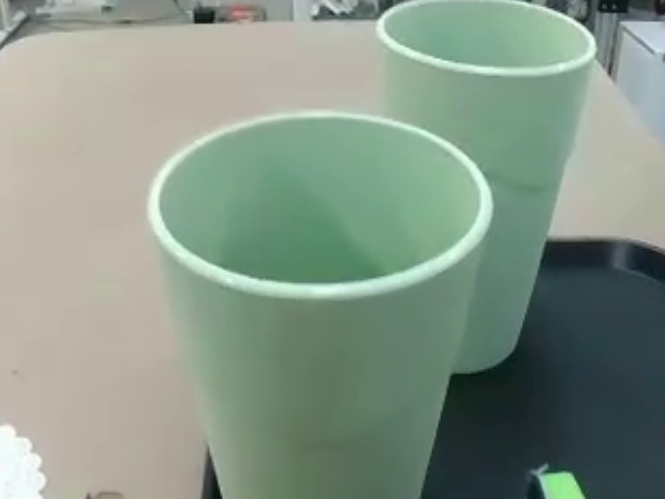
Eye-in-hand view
1. Estimate how far from the lens the point at (413, 167) is. Give it in inches.
8.9 inches
2. Estimate how far from the lens the point at (180, 130) is. Give it in inches.
23.0 inches
3. Estimate how far from the lens the point at (199, 68) is. Give it in inches.
27.2 inches
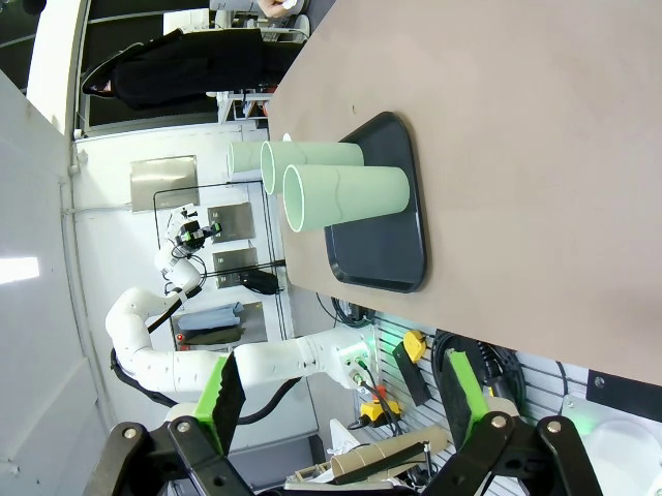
4. Estimate how far from the lens the point at (132, 272) is. Give it in inches.
149.7 inches
5. Estimate how far from the lens the tray located at (383, 249) is. Give it in inches.
23.5 inches
6. Estimate how far from the lens the point at (368, 332) is. Give it in inches.
39.4 inches
